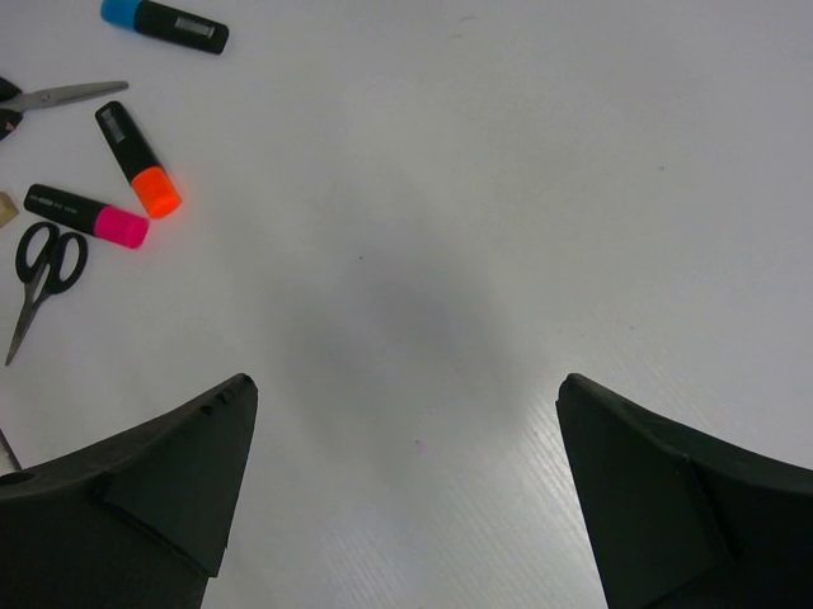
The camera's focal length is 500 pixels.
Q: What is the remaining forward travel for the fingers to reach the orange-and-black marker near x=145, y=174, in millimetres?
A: About 245 mm.
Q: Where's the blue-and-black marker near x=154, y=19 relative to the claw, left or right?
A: Left.
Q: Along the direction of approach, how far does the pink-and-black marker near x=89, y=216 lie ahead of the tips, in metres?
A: About 0.223 m.
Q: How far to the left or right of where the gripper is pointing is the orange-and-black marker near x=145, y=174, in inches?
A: Left 7.8 in.
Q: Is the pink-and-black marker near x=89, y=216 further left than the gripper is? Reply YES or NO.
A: YES.
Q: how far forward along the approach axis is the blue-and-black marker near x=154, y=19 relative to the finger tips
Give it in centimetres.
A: About 34.9 cm.
